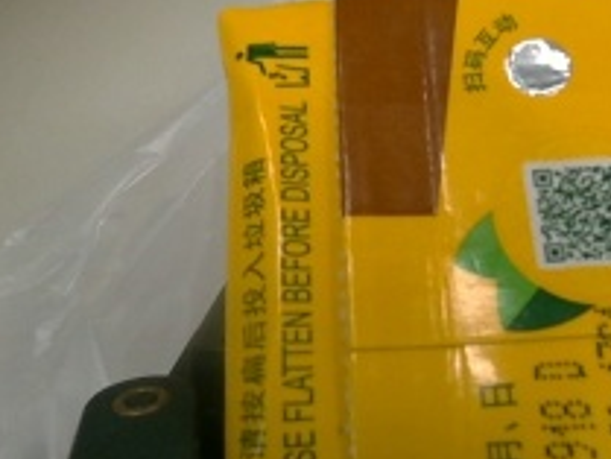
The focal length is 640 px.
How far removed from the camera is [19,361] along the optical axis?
12.5 cm

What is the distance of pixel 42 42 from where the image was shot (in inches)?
4.86

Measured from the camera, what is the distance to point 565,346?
57 millimetres

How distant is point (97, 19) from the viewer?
12.7cm

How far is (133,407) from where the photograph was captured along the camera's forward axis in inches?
2.99

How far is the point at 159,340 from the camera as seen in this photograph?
0.153m

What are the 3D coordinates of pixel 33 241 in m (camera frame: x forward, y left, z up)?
(0.119, 0.047, -0.002)

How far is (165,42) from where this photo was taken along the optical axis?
0.143 meters

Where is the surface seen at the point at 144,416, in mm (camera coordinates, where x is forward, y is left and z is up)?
(74, 18, -21)

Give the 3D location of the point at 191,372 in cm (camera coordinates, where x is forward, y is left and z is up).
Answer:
(8.1, 1.4, -1.8)

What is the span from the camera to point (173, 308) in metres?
0.152

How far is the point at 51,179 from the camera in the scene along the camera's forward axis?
0.153 meters
